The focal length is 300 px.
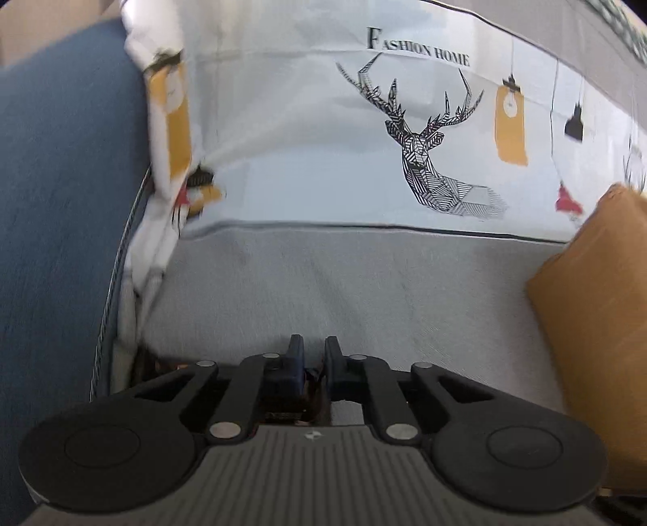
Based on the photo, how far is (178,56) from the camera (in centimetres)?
16.8

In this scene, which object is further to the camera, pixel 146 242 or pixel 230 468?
pixel 146 242

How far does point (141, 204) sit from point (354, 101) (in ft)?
0.737

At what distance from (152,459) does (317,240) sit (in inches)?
7.42

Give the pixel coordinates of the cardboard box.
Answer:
(598, 323)

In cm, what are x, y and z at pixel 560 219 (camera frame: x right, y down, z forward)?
(32.3, -6.6, 29.4)

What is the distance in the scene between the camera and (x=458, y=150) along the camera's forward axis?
312 mm

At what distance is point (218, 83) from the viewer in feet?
0.828

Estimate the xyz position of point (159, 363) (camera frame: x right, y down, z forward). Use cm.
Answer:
(-8.7, 5.3, 14.6)

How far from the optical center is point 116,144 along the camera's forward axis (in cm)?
14.3

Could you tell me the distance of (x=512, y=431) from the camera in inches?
1.93

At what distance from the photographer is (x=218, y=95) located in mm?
258

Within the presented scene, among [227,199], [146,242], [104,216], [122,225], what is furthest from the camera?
[227,199]

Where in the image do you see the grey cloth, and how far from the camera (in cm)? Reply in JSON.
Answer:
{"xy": [324, 291], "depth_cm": 19.5}

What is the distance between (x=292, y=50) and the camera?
0.810ft

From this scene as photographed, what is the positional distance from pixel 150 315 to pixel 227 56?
254 millimetres

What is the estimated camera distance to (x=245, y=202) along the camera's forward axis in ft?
0.797

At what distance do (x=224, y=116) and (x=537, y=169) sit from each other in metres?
0.414

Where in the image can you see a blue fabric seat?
(60, 202)
